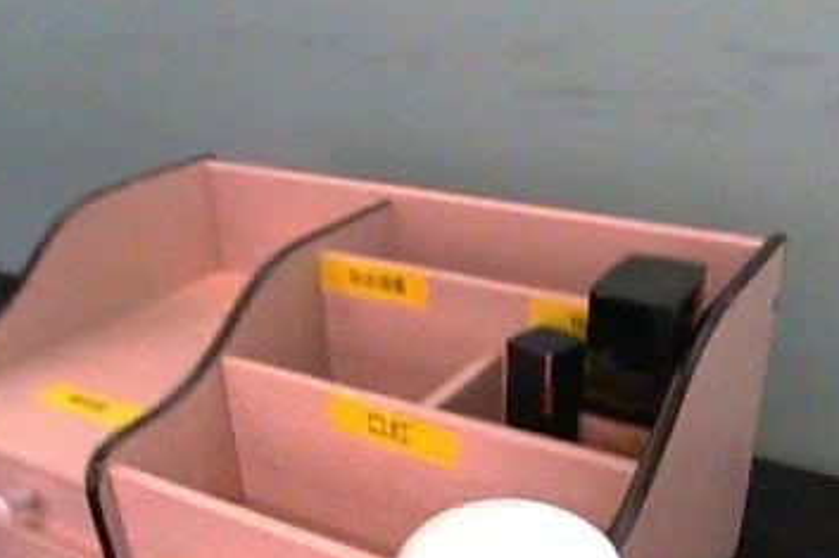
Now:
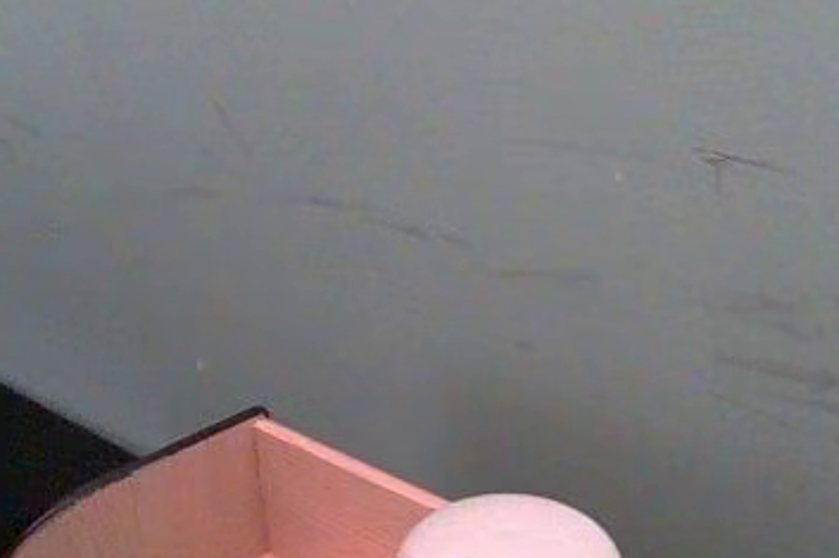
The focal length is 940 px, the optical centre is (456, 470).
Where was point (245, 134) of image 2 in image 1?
out of view
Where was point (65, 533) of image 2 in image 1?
[92, 218]
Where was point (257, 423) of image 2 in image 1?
[209, 164]
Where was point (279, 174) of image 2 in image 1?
[196, 14]
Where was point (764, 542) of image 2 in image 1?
hidden
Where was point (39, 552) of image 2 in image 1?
[77, 228]
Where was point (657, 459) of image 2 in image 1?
[487, 179]
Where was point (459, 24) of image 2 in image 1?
out of view
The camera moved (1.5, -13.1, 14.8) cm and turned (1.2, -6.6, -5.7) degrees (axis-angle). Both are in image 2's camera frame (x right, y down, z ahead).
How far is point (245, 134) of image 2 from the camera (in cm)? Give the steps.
In image 1: out of view, so can't triangulate
Depth ≈ 39.3 cm
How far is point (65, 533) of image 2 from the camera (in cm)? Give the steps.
In image 1: (92, 218)
Lens distortion: small
Without the rotation = (92, 218) rotated by (-1.2, 6.6, 5.7) degrees = (238, 219)
Shift in y = 219 - 533 = -314 px
Pixels from centre = 219 - 470 = -251 px
Depth = (focal length × move down - pixels from centre × move ahead) / shift = (940 × (-13.1) - (-251) × 14.8) / (-314) = (-12314 - (-3714.8)) / (-314) = -8599.2 / (-314) = 27.4 cm
